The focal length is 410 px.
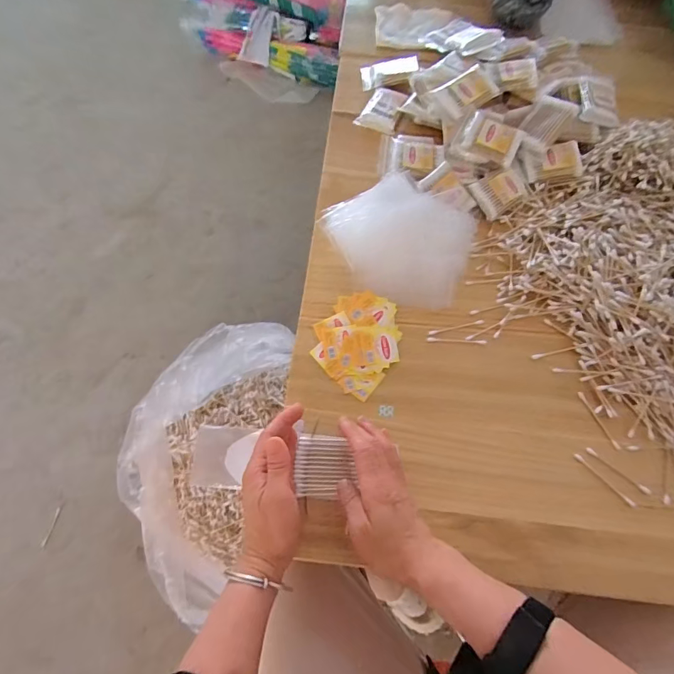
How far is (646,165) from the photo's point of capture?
51.9 cm

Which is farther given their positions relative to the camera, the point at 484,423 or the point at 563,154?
the point at 563,154

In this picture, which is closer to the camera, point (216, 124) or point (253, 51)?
point (216, 124)

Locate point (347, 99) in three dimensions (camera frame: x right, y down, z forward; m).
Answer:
(0.017, -0.372, 0.641)

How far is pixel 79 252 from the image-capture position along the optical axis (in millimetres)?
1135

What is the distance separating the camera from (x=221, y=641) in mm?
298

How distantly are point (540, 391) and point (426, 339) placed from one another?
13.8 centimetres

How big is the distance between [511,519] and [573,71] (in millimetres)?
631

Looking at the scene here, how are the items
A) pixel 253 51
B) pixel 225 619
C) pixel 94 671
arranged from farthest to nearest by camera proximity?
1. pixel 253 51
2. pixel 94 671
3. pixel 225 619

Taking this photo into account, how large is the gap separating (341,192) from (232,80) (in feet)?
3.61

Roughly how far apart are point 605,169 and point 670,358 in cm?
26.2

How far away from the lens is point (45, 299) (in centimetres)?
108.4

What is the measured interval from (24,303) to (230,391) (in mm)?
669

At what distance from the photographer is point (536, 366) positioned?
1.544 feet

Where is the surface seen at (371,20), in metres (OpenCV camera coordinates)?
(0.060, -0.548, 0.708)

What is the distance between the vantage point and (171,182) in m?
1.17

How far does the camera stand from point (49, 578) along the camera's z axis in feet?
2.78

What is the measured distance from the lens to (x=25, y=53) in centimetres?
159.3

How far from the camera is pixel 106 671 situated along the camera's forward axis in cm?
80.9

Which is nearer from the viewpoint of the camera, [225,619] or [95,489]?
[225,619]

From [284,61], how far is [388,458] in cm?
141.3

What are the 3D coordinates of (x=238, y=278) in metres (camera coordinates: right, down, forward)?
(-0.266, -0.158, 1.101)

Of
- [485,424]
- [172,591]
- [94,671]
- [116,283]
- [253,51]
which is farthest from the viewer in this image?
[253,51]
